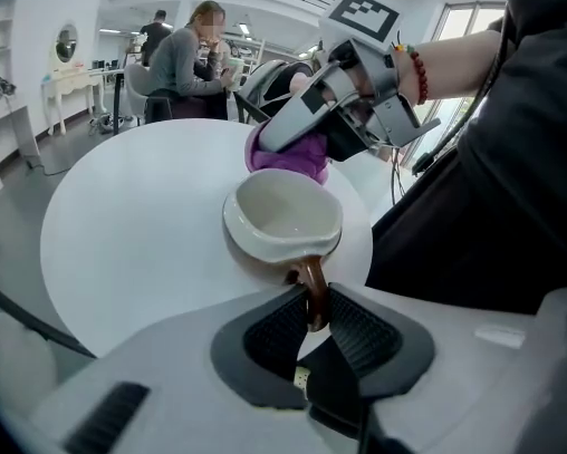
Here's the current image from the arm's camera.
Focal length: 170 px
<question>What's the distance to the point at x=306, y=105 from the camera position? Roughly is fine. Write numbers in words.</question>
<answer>Twelve centimetres.</answer>
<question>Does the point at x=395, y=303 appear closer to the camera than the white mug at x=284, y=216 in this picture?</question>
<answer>Yes.</answer>
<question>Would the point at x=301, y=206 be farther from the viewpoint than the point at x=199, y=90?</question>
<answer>No.</answer>
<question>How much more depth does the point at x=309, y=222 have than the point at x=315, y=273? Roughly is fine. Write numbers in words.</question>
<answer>Four centimetres.</answer>
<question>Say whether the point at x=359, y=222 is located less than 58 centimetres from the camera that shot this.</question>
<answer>Yes.</answer>
